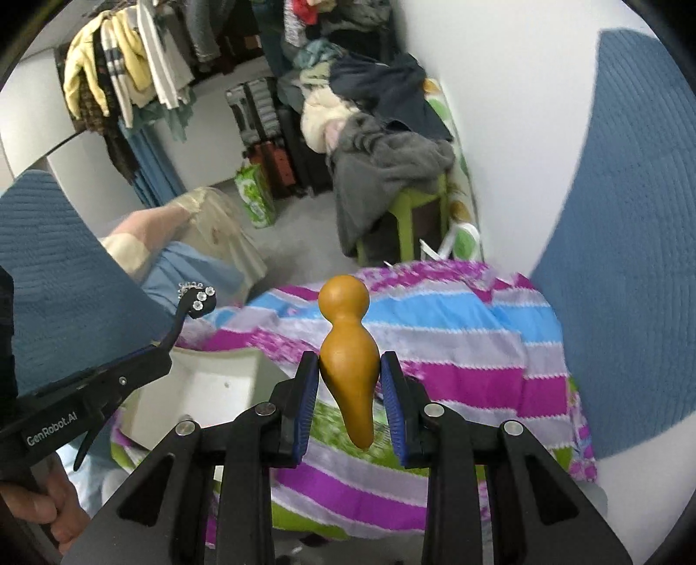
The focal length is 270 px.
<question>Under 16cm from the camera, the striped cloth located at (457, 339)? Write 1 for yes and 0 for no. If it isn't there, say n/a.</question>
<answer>0</answer>
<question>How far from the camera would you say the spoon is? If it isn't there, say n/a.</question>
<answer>n/a</answer>
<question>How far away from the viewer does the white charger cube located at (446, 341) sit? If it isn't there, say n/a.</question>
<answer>n/a</answer>
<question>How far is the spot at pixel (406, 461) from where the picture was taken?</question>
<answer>6.5cm</answer>
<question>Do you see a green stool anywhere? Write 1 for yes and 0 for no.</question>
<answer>1</answer>
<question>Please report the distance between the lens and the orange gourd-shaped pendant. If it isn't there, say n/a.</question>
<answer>11.7cm</answer>
